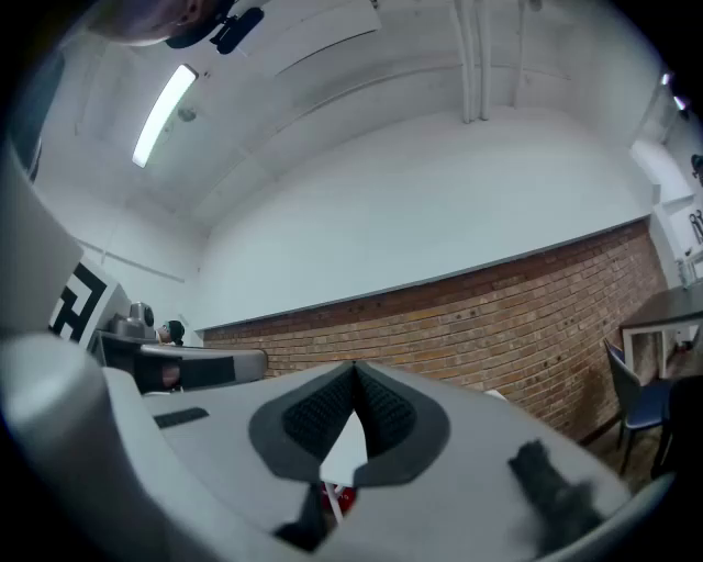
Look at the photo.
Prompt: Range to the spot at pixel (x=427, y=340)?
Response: 34.4 inches

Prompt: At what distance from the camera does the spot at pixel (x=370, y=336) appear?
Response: 39.5 inches

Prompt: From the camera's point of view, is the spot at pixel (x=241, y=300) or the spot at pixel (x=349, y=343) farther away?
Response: the spot at pixel (x=241, y=300)

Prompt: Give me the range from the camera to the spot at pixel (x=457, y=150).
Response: 38.9 inches

